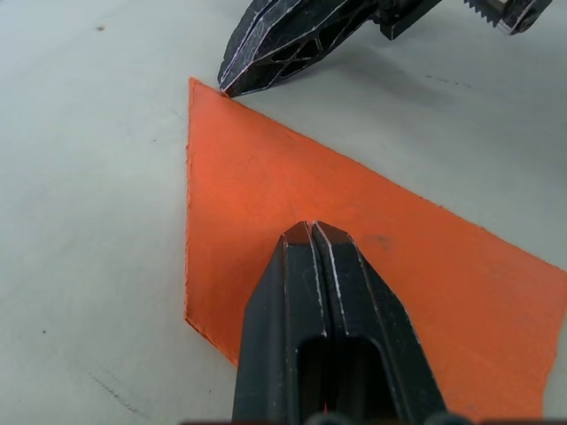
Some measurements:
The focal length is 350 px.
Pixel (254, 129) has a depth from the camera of 12.1 centimetres.
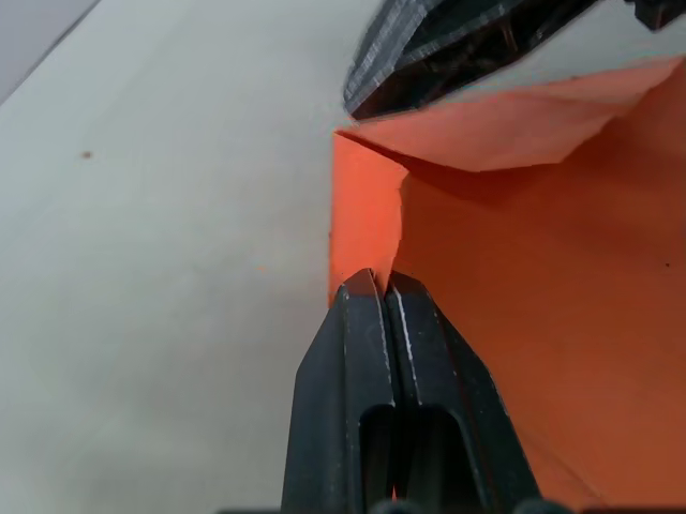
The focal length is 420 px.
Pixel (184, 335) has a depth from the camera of 13.9 centimetres.
